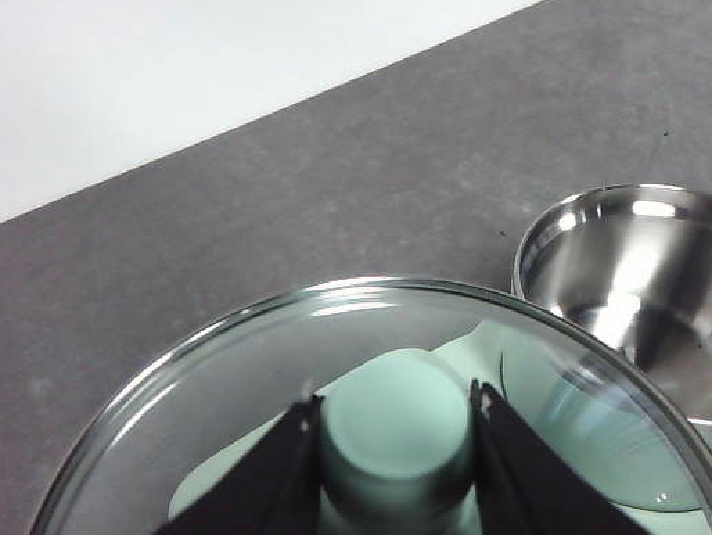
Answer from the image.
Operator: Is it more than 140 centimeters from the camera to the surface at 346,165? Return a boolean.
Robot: False
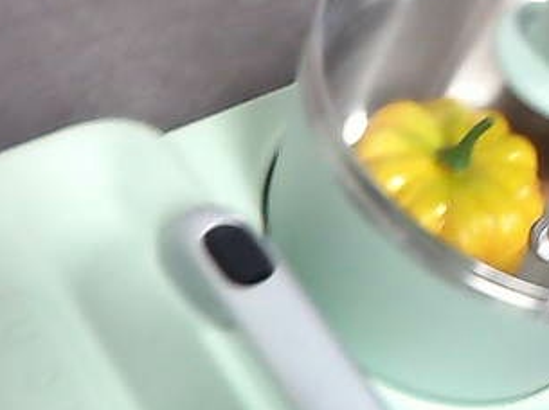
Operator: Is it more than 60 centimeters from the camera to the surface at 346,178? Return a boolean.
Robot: False
